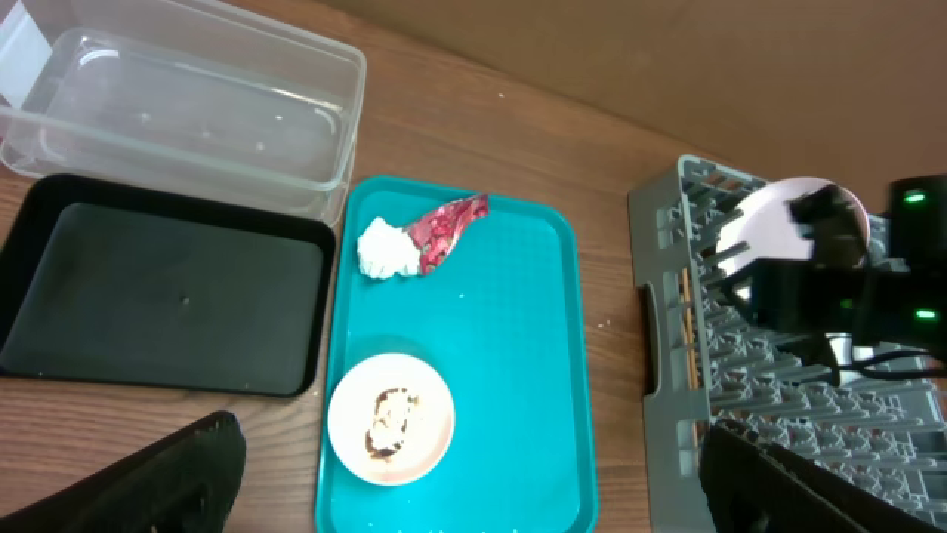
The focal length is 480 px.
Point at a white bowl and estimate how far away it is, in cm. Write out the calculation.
Pixel: (389, 370)
Opposite edges: (391, 354), (391, 484)
Size in pixels = 484 − 354 = 130 px
Real size ≈ 12.1 cm
Depth = focal length × real size / size in pixels = 480 × 12.1 / 130 = 44.7 cm
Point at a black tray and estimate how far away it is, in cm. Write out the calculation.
Pixel: (166, 287)
Opposite edges: (157, 384), (172, 195)
Size in pixels = √((172 − 157)² + (384 − 195)²) = 190 px
Real size ≈ 18.2 cm
Depth = focal length × real size / size in pixels = 480 × 18.2 / 190 = 46.0 cm
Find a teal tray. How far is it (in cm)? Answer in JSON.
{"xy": [484, 317], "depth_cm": 58.0}
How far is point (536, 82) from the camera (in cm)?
75.0
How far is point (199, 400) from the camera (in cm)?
44.8
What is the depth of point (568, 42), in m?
0.68
